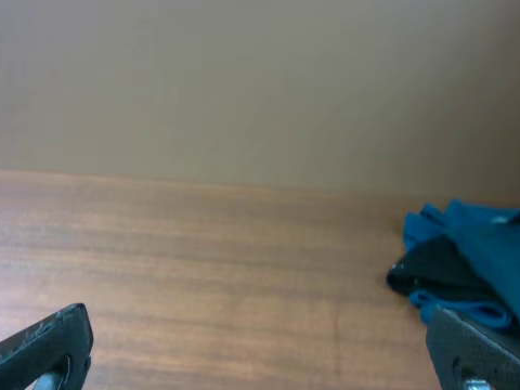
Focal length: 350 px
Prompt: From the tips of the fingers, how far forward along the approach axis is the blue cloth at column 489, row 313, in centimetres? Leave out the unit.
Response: 18.3

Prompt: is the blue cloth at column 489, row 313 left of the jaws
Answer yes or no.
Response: no

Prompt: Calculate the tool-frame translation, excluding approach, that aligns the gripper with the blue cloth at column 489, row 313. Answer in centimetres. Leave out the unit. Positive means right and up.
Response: [20.8, -16.9]

